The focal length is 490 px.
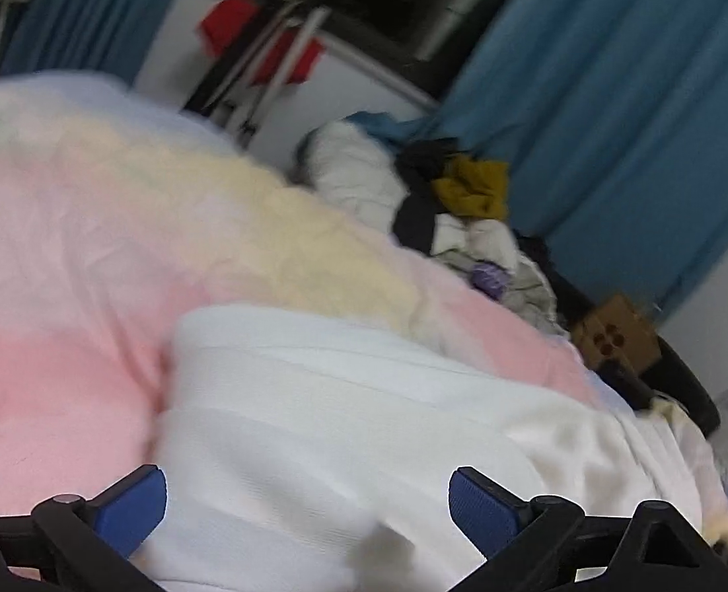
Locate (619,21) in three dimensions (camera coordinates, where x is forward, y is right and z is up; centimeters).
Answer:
(149.2, 97.9, 105.1)

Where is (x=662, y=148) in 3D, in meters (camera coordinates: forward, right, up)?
(1.743, 1.245, 0.639)

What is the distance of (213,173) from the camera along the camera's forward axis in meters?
0.579

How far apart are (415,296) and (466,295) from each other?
12.2 cm

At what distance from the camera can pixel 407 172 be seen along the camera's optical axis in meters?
1.445

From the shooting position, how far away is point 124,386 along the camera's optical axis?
0.290 meters

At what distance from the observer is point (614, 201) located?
1.849 metres

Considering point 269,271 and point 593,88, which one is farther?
point 593,88

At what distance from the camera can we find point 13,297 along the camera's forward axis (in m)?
0.281

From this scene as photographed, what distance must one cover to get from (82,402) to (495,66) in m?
1.632

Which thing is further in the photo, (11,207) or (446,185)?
(446,185)

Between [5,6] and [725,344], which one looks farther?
[725,344]

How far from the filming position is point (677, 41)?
1.519 metres

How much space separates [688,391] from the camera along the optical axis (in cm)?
169.4

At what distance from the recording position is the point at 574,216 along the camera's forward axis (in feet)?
6.158

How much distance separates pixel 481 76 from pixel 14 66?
5.560ft

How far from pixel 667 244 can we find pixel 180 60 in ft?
7.041

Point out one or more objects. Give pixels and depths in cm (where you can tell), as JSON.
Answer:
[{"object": "cardboard box", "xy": [614, 337], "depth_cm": 184.6}, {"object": "tripod-like stand", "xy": [277, 46]}, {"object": "white garment", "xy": [337, 423]}]
